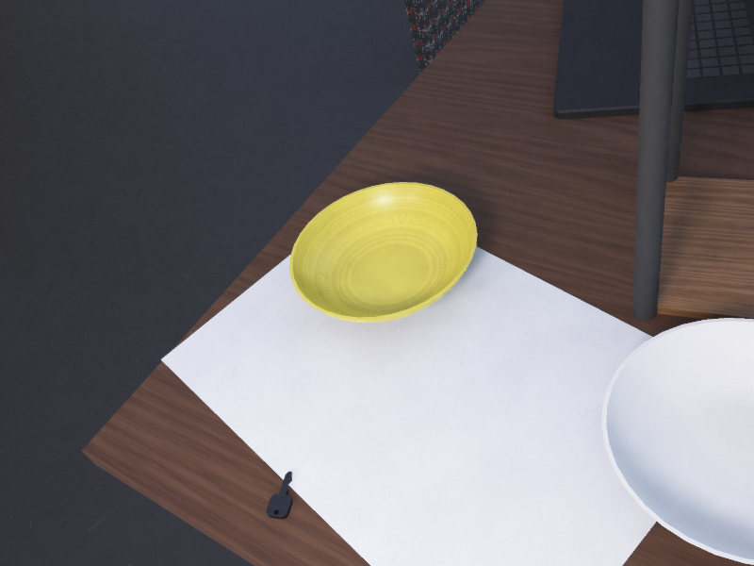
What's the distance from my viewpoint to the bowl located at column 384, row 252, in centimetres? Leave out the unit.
72.4
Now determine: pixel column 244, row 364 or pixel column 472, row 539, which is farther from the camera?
pixel column 244, row 364
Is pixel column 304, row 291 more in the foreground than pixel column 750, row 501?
No.
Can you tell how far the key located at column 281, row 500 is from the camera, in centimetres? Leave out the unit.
56.4
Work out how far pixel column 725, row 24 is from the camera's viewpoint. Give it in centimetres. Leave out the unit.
83.8
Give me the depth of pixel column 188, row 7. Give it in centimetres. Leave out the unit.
317.7
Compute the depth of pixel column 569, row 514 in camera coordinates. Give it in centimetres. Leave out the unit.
50.8
